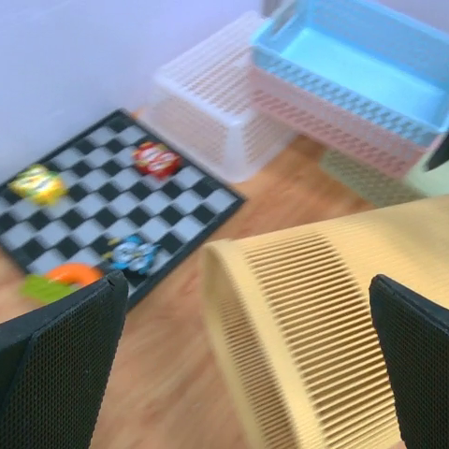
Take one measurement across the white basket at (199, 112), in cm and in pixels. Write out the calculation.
Actual size ≈ 24.6 cm
Edge pixels: (190, 51), (263, 165)
Size in pixels = √((263 − 190)² + (165 − 51)²) = 135 px
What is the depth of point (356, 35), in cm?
67.6
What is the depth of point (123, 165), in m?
0.69
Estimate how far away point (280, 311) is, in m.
0.33
